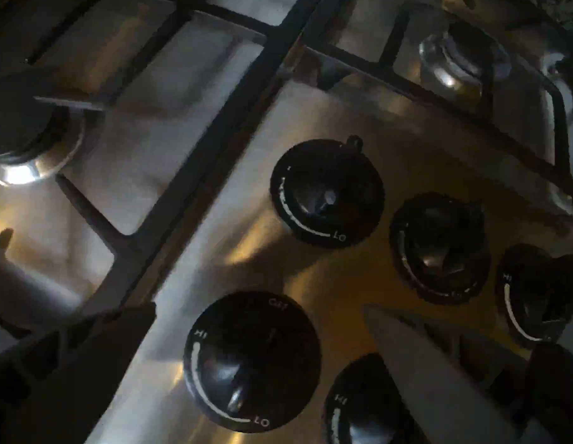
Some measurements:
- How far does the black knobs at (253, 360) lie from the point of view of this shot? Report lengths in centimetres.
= 13.7
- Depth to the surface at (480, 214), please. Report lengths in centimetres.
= 16.0
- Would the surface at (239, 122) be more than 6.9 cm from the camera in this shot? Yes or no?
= yes
